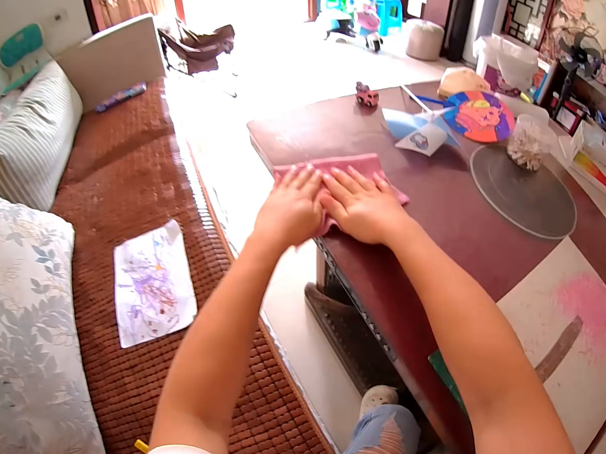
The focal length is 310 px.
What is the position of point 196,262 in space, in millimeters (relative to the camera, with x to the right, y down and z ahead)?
(-256, 82, 717)

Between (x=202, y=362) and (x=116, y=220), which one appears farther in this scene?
(x=116, y=220)

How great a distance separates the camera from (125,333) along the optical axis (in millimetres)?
602

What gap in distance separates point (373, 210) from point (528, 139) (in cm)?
40.6

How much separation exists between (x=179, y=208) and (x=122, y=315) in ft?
1.107

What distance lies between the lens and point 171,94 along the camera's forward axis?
6.184 ft

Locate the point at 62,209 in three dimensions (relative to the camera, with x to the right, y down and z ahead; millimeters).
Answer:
(-886, -85, 889)

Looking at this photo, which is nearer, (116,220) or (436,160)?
(436,160)

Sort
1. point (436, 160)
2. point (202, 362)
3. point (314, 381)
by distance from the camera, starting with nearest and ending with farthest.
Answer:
1. point (202, 362)
2. point (436, 160)
3. point (314, 381)

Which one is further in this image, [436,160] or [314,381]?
[314,381]

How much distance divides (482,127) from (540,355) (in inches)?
18.34

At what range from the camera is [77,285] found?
2.250 ft

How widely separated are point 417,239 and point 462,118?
42.4 cm

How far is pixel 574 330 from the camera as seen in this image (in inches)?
11.55

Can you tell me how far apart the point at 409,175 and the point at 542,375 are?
0.364 meters

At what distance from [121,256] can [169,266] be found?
0.177m

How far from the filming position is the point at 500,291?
13.49 inches

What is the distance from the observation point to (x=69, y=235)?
75.3cm

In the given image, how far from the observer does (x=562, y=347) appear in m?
0.281

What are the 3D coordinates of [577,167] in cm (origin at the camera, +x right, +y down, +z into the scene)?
(63.0, -15.7, 50.2)

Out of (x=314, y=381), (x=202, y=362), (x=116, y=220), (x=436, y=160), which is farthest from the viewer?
(x=314, y=381)

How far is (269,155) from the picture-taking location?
20.66 inches

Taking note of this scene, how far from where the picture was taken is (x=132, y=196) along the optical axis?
0.874 meters
